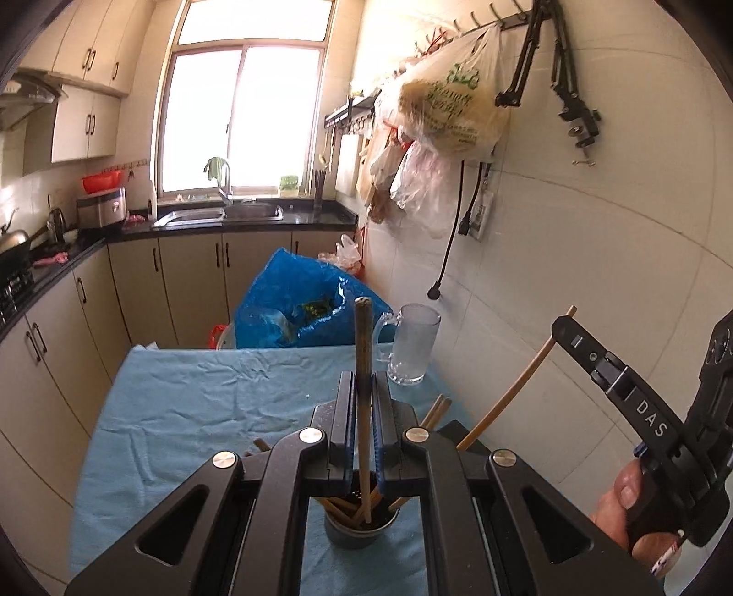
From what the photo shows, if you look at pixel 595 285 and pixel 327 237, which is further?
pixel 327 237

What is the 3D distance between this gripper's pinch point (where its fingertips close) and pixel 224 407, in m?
0.41

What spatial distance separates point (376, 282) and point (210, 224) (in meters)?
0.90

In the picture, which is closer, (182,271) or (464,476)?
(464,476)

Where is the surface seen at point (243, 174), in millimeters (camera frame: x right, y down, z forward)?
(-846, -926, 1693)

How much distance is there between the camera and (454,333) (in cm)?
72.2

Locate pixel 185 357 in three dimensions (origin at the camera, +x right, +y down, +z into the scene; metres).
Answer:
(-0.383, 0.110, 0.514)

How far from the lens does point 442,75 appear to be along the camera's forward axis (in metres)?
0.39

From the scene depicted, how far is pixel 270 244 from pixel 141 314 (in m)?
0.92

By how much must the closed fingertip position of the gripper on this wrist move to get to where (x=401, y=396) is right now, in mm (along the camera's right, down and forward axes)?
(74, 141, 397)

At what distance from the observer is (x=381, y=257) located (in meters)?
1.17

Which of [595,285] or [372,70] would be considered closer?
[595,285]

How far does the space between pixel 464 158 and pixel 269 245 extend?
3.656 ft

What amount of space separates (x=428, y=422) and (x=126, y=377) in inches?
22.74

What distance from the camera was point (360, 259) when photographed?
128.3 centimetres

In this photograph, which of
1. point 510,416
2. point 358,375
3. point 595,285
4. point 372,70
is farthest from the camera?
point 372,70

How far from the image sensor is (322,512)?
30.5 cm

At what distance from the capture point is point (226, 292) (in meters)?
1.42

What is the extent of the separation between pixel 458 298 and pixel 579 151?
0.47 metres

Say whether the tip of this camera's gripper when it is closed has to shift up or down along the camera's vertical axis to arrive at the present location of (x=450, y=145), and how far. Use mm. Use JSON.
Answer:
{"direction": "up", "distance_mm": 365}

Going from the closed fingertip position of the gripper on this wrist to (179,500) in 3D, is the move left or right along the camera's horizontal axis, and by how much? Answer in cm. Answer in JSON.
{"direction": "left", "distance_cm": 4.5}

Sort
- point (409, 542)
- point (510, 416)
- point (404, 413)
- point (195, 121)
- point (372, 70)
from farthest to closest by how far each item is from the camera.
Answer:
point (195, 121) → point (372, 70) → point (510, 416) → point (409, 542) → point (404, 413)

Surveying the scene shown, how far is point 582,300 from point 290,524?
0.50 metres

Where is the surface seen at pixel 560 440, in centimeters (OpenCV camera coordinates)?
(36.7, 24.8, 38.4)

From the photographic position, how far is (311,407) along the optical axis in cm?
47.3

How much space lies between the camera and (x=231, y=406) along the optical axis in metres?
0.44

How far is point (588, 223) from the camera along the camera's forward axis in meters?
0.34
